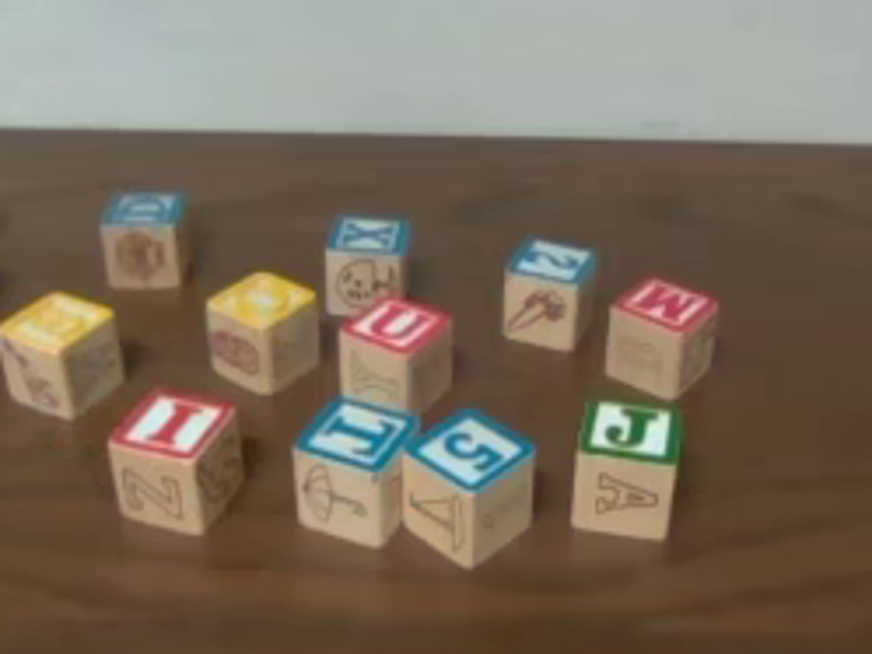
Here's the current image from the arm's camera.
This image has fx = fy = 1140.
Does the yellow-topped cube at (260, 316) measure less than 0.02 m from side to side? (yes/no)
No.
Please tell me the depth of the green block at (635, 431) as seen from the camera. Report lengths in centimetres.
The camera is 34.5 cm from the green block at (635, 431).
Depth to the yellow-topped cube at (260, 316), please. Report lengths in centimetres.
Looks like 39.9 cm.
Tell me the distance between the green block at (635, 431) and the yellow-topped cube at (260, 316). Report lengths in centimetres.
approx 13.9 cm
